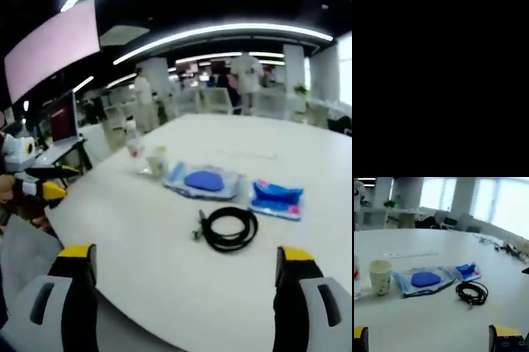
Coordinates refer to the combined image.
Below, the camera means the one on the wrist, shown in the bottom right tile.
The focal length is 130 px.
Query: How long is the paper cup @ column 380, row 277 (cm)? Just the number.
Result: 10
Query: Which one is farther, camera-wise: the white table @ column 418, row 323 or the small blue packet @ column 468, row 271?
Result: small blue packet
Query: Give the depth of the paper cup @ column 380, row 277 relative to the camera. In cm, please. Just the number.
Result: 31
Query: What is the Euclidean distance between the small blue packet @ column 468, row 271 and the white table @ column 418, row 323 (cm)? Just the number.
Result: 34
